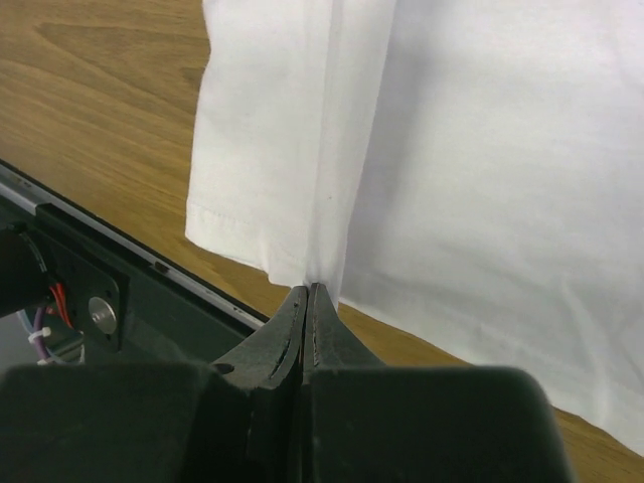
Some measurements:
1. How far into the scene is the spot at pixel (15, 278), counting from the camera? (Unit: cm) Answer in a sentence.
The spot at pixel (15, 278) lies at roughly 28.0 cm from the camera.
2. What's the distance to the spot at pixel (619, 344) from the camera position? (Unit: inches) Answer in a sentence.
In camera coordinates, the spot at pixel (619, 344) has a depth of 5.4 in.
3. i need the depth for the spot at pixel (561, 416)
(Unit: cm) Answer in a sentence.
The camera is separated from the spot at pixel (561, 416) by 15.5 cm.
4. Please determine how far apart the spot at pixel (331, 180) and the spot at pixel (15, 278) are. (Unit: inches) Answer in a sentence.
The vector from the spot at pixel (331, 180) to the spot at pixel (15, 278) has a length of 10.1 in.
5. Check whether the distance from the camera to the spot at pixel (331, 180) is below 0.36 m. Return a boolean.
true
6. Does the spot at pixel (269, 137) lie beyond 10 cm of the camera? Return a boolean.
true
